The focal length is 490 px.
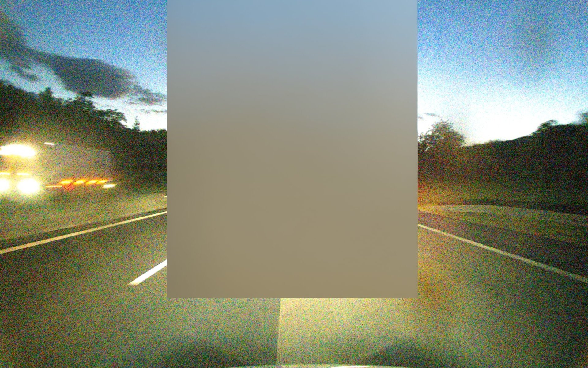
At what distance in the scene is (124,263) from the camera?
9.18 meters

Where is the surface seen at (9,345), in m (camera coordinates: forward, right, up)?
(4.60, -2.68, -1.45)

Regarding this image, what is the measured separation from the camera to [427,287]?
7569mm

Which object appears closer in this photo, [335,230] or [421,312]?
[421,312]

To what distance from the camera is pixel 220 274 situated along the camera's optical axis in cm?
835

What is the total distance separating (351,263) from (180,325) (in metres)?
4.78

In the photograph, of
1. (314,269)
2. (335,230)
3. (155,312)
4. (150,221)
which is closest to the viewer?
(155,312)

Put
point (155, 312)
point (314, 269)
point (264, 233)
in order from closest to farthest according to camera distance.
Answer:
point (155, 312)
point (314, 269)
point (264, 233)

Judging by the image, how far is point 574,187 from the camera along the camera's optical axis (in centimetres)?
2395

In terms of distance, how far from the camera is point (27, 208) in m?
13.7

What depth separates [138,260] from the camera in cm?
953

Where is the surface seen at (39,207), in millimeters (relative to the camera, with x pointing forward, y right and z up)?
(14452, -7569, -729)

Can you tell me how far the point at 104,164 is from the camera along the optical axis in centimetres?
5011

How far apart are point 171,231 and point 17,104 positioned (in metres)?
49.1

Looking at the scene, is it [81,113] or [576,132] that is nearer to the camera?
[576,132]

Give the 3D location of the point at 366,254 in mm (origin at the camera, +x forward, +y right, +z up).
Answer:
(10746, 1466, -1530)

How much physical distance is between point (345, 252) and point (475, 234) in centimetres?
638

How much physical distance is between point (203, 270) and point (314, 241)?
16.4 ft

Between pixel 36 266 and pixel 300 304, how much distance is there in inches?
204

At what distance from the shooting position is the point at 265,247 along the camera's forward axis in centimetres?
1183

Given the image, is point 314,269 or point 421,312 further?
point 314,269

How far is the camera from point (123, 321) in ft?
17.9

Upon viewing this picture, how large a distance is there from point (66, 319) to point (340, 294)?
11.4 ft
